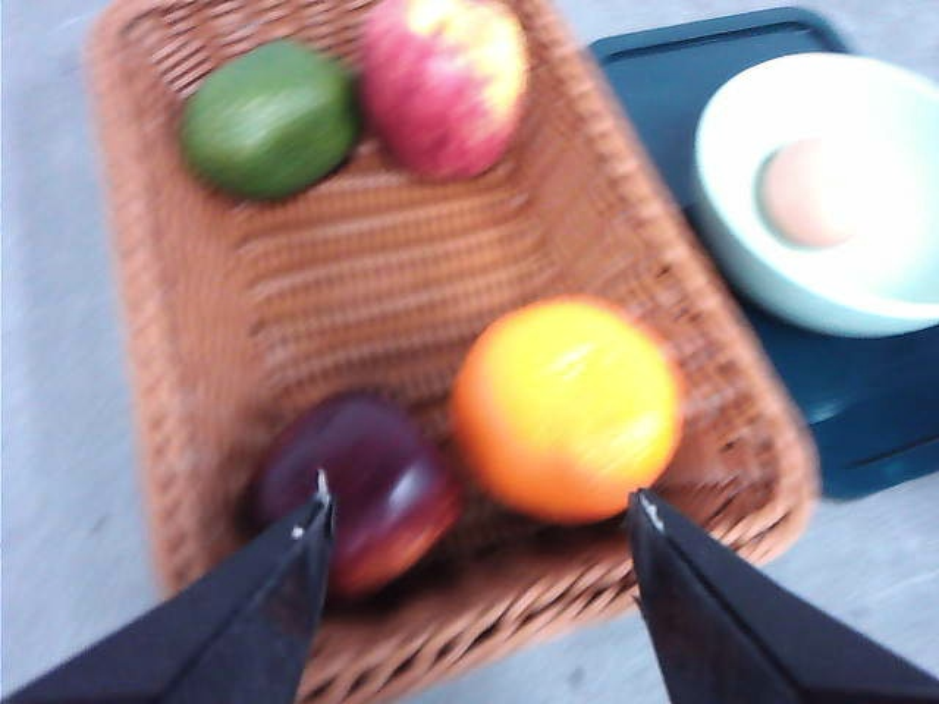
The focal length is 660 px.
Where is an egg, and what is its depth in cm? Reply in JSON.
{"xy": [832, 191], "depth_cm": 33.6}
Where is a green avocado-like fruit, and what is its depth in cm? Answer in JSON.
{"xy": [272, 121], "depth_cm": 26.5}
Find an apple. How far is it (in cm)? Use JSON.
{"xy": [445, 62], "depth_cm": 25.9}
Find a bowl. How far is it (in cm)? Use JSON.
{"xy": [829, 91], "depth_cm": 32.4}
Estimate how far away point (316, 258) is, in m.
0.29
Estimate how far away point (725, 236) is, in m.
0.28
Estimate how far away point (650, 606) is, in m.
0.11
